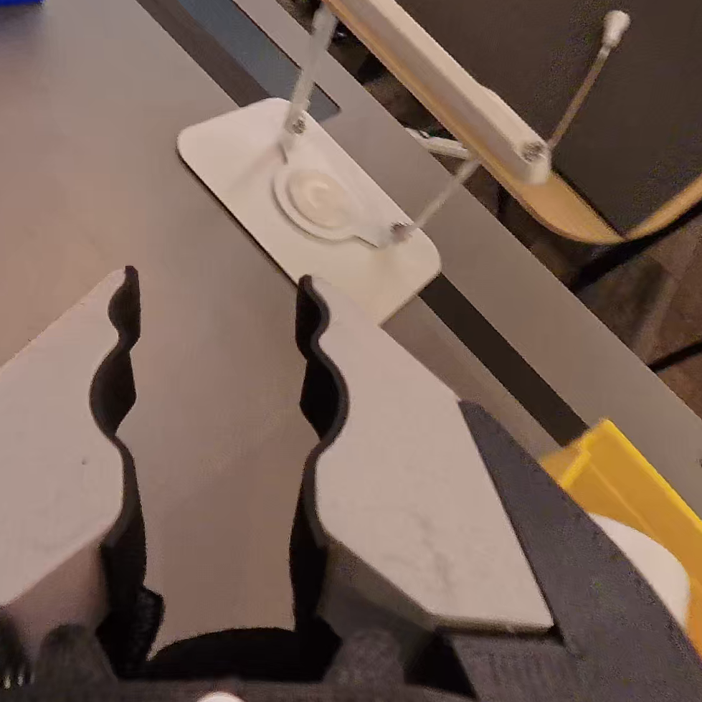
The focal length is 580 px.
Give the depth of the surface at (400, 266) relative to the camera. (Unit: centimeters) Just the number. 52.6
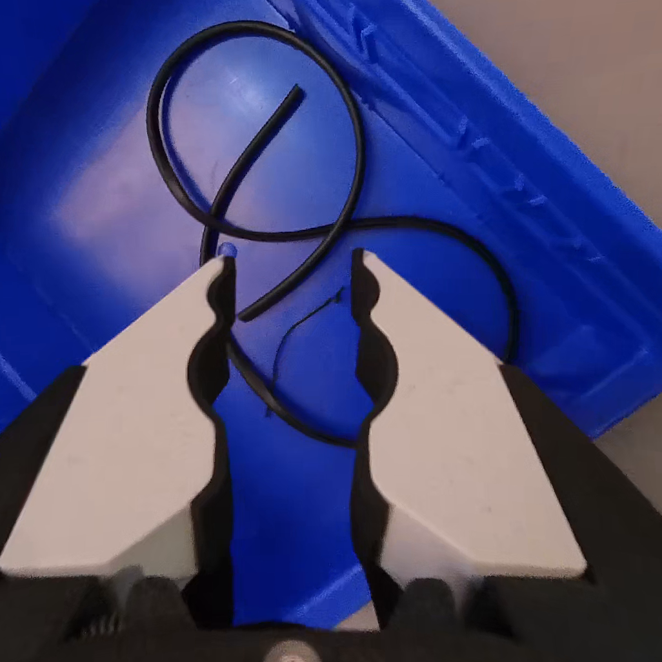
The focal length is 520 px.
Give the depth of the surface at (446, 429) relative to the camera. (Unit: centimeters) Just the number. 8.3
